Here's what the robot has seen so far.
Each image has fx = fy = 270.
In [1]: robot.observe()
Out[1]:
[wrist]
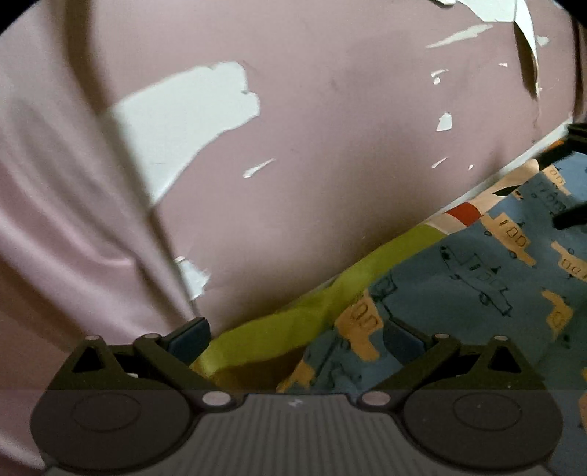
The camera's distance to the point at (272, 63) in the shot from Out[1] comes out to 18.8 cm.
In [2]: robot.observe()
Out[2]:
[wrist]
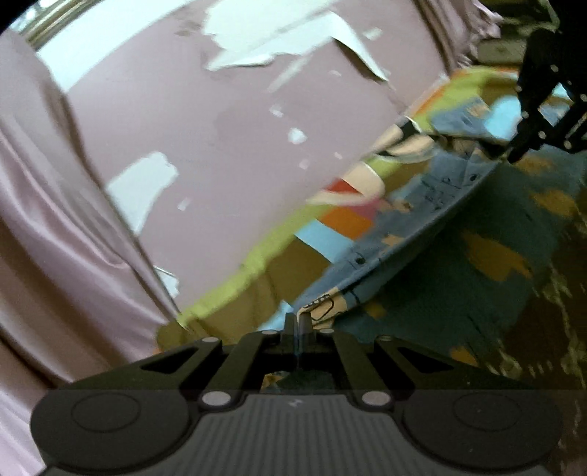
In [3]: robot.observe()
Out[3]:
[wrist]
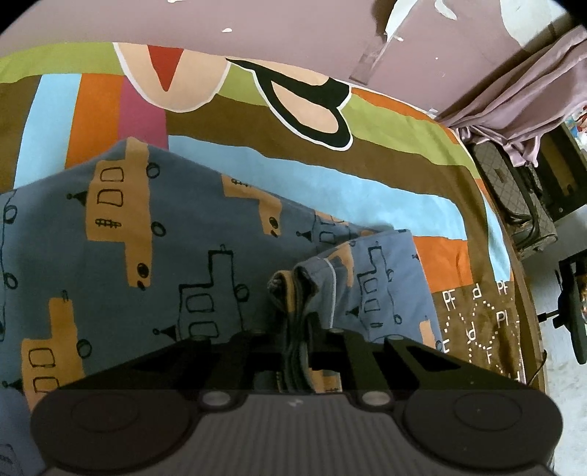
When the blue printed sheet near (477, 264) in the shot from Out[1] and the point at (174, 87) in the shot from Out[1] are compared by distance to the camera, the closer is the point at (174, 87) in the shot from Out[1].
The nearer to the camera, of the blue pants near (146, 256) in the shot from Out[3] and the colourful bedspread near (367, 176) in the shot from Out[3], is the blue pants.
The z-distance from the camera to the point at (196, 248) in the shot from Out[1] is 26.1 cm.
